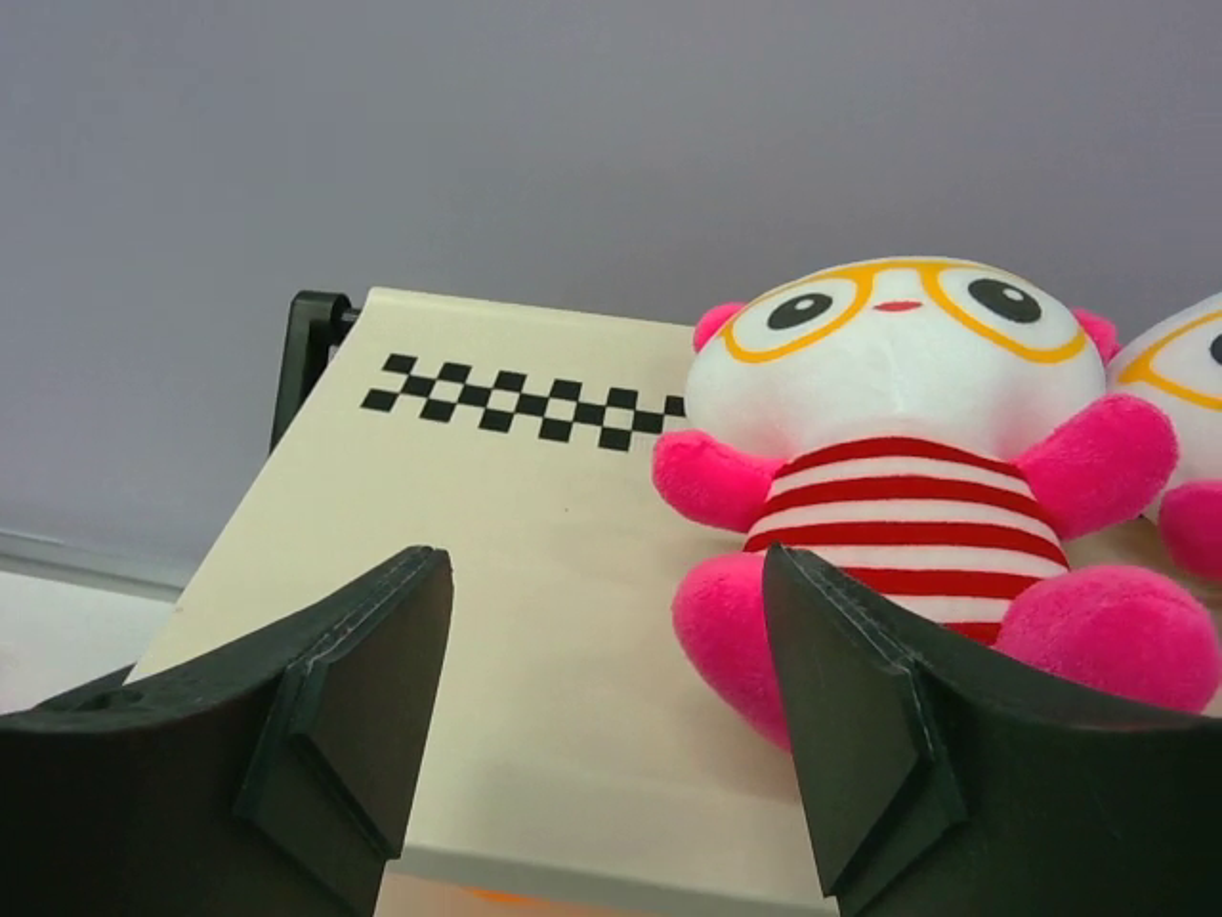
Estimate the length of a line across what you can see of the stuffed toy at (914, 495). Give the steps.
Actual size ≈ 12.6 cm
Edge pixels: (685, 515), (1168, 473)
Size in the image = sqrt((1168 - 685)^2 + (515 - 473)^2) = 485 px
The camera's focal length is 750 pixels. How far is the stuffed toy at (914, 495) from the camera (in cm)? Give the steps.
Depth = focal length * actual size / size in the image = 750 * 12.6 / 485 = 19.5 cm
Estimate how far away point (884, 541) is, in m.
0.191
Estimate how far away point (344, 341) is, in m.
0.333
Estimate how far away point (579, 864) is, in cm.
18.8
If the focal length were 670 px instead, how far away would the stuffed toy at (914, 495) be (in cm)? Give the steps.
Depth = focal length * actual size / size in the image = 670 * 12.6 / 485 = 17.4 cm
